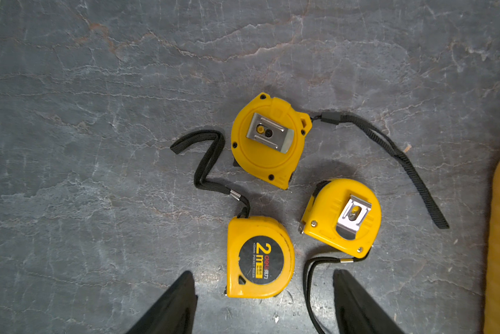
Question: Please report the left/right offset of the small tape measure seen at <342, 214> from the gripper. Reply in plain English.
Answer: For the small tape measure seen at <342, 214>: 0.064 m right.

Question: What's the approach-axis offset to the small tape measure seen at <342, 214> from the fingertips? Reply in plain English.
Answer: Something like 0.064 m.

